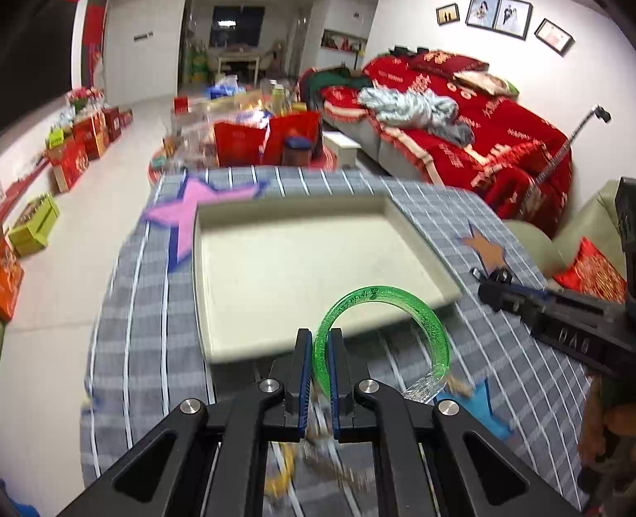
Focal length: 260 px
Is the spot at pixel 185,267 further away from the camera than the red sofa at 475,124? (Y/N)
N.
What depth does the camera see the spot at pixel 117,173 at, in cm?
Roughly 139.3 cm.
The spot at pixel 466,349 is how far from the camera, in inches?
Somewhere near 10.0 in.
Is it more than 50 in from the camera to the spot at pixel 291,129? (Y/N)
N.
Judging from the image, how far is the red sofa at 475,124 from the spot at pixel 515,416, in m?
Approximately 1.851 m.
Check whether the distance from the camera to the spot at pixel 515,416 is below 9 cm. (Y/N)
N.
